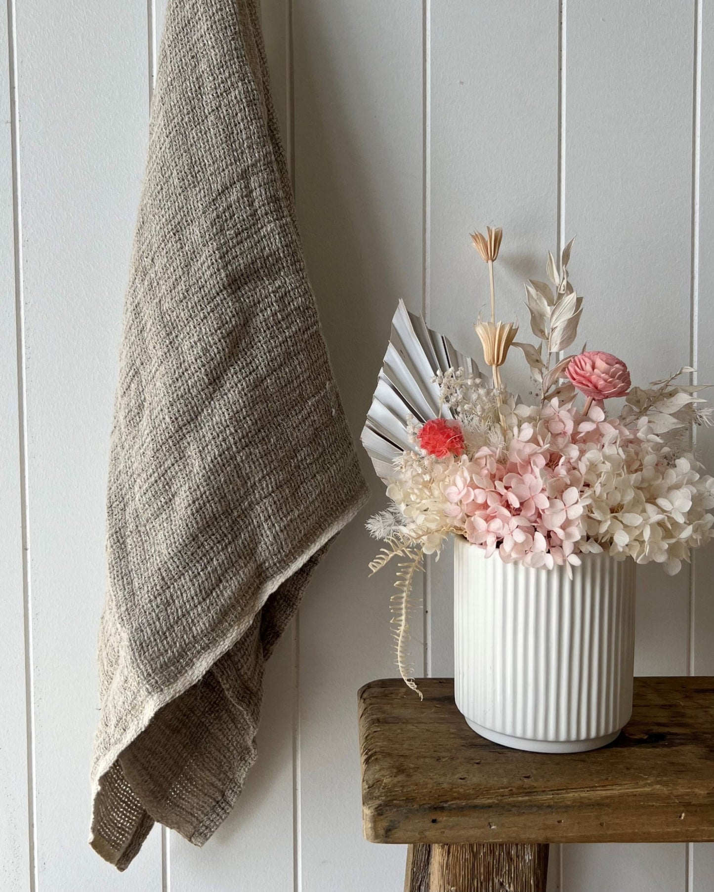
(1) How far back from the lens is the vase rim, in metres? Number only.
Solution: 0.657
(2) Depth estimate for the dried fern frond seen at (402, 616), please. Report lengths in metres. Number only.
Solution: 0.689
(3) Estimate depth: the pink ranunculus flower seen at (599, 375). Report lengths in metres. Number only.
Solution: 0.647
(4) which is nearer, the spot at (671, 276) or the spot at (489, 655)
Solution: spot at (489, 655)
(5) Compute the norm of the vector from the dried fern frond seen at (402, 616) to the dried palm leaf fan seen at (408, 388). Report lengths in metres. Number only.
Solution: 0.173
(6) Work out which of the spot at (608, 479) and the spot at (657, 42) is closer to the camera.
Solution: spot at (608, 479)
